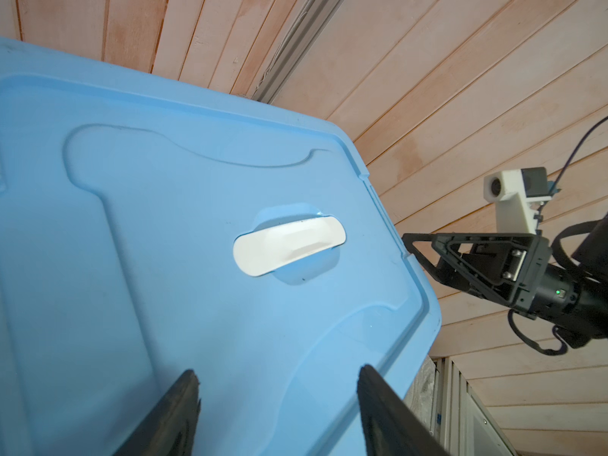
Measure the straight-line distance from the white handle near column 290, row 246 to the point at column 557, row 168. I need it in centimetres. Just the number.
50.6
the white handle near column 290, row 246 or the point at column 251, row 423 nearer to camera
point at column 251, row 423
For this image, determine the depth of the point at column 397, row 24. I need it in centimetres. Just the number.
45.8
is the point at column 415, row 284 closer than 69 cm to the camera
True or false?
True
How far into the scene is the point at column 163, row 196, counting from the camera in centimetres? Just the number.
12.5
